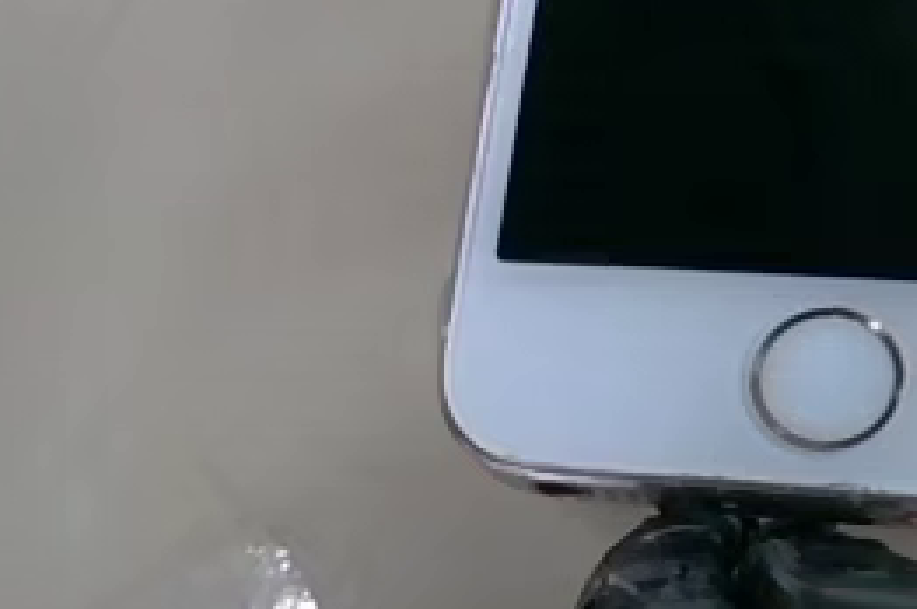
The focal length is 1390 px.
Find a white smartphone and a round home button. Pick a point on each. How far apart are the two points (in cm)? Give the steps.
White smartphone: at (869, 183), depth ≈ 9.7 cm
Round home button: at (831, 365), depth ≈ 9.6 cm
Gap across the image ≈ 1.3 cm
Depth gap = 9.7 - 9.6 = 0.1 cm
Total distance = √(gap across the image² + depth gap²) = √(1.3² + 0.1²) = 1.3 cm
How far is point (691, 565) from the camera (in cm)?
8.5
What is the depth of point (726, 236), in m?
0.099
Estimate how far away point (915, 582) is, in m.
0.081
